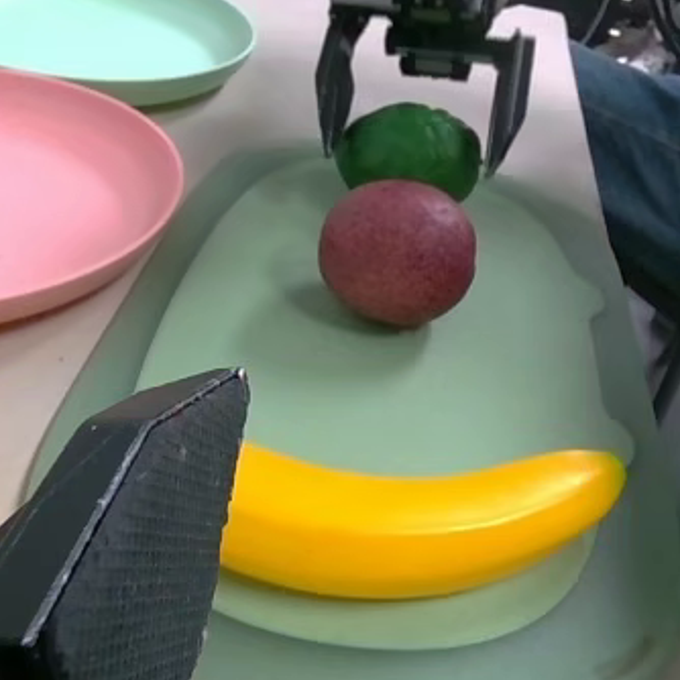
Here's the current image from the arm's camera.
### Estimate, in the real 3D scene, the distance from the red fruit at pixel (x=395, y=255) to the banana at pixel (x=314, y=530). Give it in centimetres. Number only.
12.5

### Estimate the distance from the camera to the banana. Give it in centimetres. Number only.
20.7

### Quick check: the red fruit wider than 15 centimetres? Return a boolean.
false

